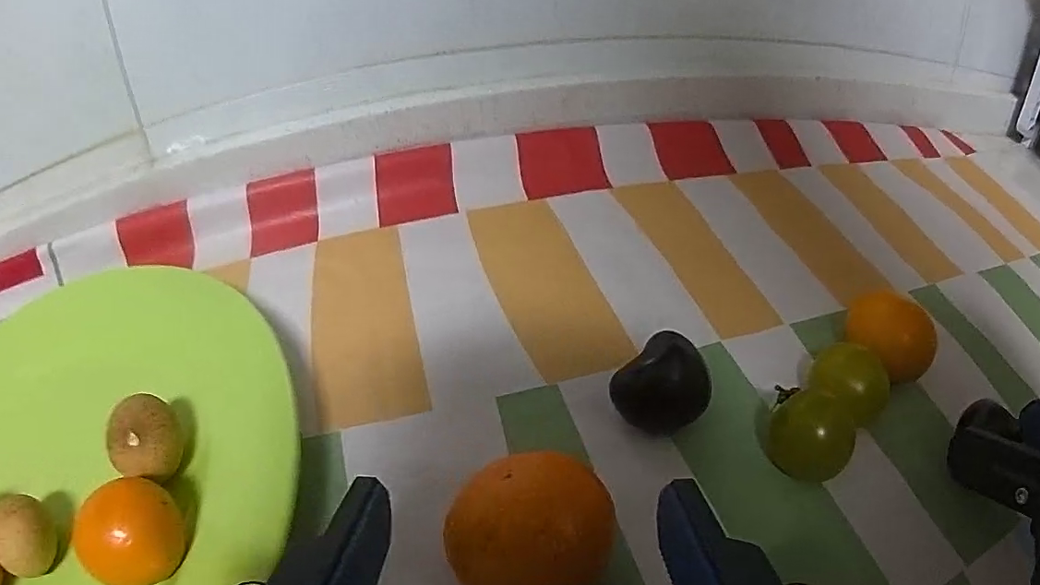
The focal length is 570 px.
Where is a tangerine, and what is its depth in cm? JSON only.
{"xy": [531, 523], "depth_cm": 11.7}
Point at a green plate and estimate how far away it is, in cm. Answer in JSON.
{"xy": [40, 394], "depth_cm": 17.3}
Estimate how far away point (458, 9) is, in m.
0.236
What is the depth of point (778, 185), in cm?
27.7
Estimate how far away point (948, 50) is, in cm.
32.5
